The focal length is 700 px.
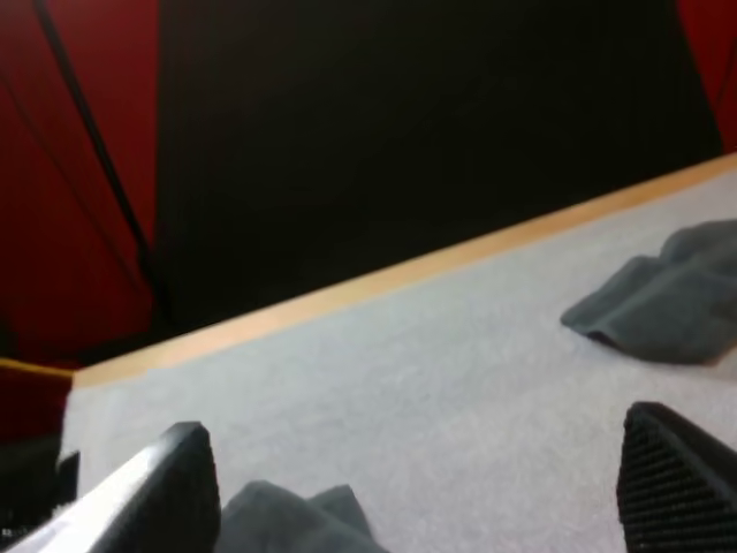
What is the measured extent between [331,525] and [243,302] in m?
0.759

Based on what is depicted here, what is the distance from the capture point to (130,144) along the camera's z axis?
1.109 metres

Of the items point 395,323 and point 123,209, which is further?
point 123,209

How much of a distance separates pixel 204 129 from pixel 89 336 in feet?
1.356

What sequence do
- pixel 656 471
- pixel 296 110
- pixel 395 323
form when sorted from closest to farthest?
pixel 656 471
pixel 395 323
pixel 296 110

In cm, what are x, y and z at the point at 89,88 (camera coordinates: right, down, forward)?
(-44.2, -30.1, 106.1)

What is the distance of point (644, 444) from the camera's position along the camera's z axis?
0.093 metres

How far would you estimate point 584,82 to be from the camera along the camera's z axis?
49.93 inches

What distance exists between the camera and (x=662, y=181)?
97.5cm

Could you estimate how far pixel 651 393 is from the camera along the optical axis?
0.652 meters

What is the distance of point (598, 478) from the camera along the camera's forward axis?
0.585 m

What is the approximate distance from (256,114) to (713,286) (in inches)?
29.26

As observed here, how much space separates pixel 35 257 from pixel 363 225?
1.788ft

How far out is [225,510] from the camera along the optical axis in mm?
577

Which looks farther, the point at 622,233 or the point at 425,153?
the point at 425,153

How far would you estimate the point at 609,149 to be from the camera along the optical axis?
1346mm

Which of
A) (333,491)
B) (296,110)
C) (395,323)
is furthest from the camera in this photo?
(296,110)

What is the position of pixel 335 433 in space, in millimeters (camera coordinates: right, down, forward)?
(-48, 143, 692)

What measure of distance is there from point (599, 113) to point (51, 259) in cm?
99.0

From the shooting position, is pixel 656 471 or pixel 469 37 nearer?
pixel 656 471

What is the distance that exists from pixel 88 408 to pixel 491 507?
0.481 meters

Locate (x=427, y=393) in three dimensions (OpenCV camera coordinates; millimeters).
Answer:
(45, 106, 712)

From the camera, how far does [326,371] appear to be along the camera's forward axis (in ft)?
2.543
